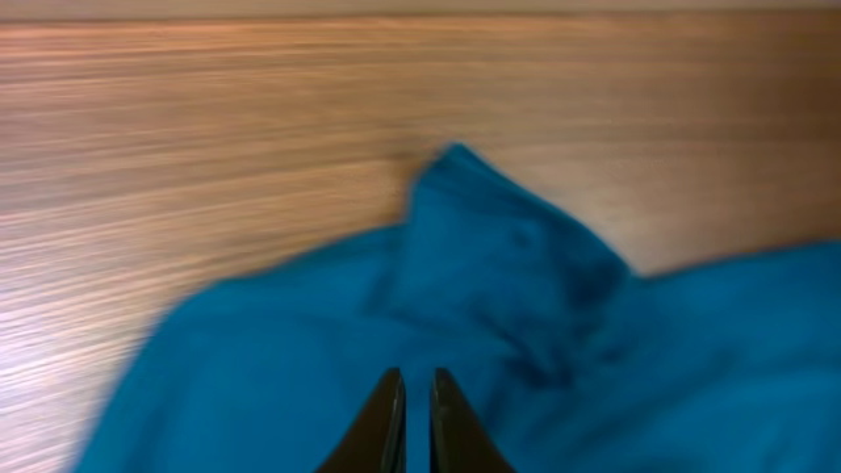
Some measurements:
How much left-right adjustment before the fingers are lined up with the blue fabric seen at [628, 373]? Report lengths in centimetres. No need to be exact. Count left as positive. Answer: -14
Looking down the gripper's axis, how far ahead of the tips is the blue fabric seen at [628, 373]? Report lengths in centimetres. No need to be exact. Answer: 15
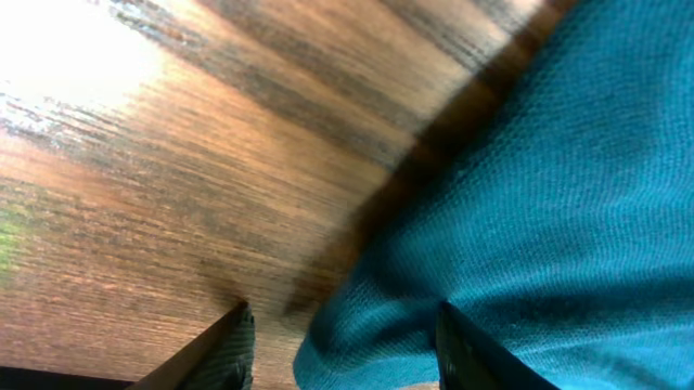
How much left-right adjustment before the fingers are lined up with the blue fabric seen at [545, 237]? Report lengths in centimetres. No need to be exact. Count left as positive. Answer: -5
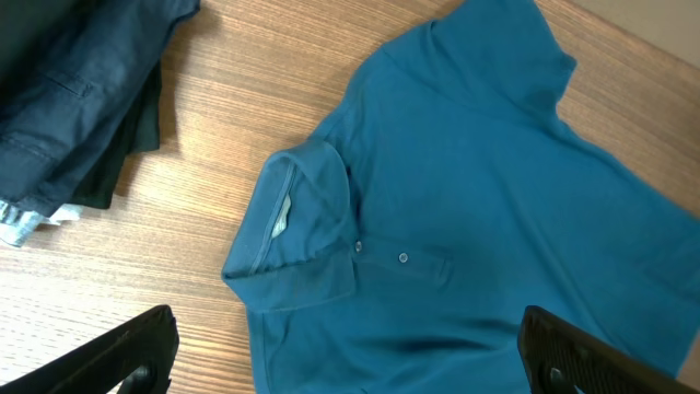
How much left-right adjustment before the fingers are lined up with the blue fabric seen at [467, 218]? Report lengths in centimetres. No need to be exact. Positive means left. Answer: -15
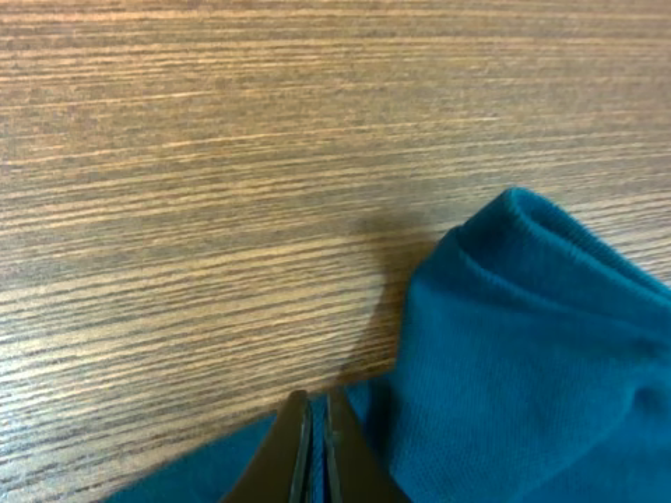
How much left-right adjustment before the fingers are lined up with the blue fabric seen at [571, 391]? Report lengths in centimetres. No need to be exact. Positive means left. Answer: -7
